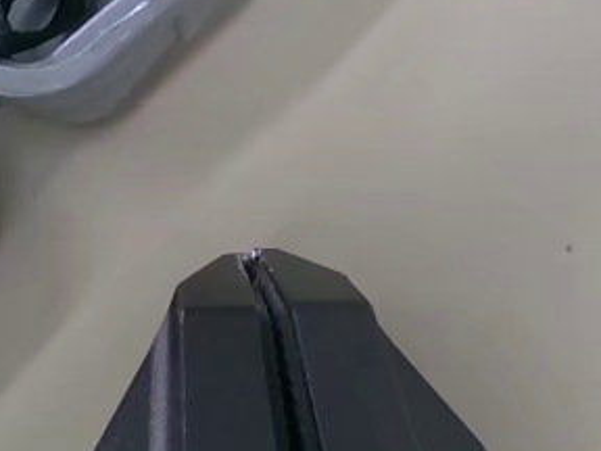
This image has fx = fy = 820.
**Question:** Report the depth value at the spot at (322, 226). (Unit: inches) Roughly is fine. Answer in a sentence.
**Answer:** The distance from the camera to the spot at (322, 226) is 5 in.

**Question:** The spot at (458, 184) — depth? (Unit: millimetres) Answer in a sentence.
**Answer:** From the viewpoint of this photo, the spot at (458, 184) is 123 mm away.

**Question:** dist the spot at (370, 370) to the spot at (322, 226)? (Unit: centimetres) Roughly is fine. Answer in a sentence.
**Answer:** Measured point to point, the spot at (370, 370) and the spot at (322, 226) are 5 cm apart.

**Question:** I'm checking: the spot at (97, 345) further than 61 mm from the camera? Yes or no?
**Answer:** yes

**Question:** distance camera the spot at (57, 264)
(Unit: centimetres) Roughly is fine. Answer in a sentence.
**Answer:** In this image, the depth of the spot at (57, 264) is roughly 12 cm.

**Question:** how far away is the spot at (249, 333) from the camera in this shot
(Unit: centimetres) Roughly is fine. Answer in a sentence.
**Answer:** The camera sees the spot at (249, 333) at a depth of 7 cm.

